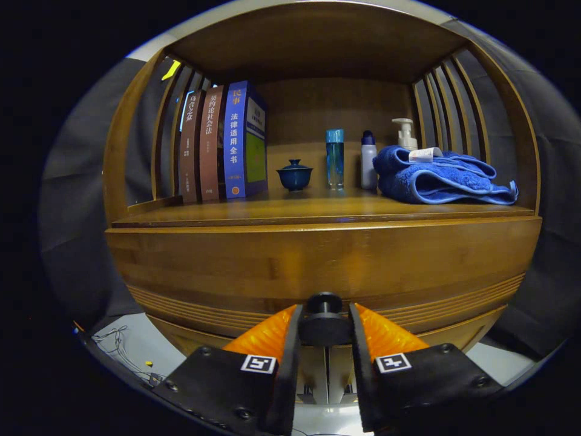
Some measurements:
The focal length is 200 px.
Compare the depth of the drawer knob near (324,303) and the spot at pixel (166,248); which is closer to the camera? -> drawer knob near (324,303)
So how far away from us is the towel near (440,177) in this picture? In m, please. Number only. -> 0.155
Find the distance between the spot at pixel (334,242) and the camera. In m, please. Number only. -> 0.128
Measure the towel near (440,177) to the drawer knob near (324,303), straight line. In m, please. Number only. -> 0.177
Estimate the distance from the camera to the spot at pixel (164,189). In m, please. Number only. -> 0.302
